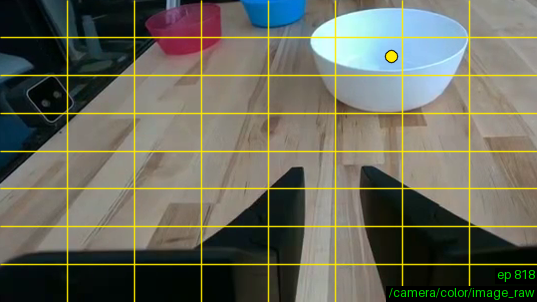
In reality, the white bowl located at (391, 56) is 0.136 meters wide.
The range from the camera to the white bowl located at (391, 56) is 0.398 meters.
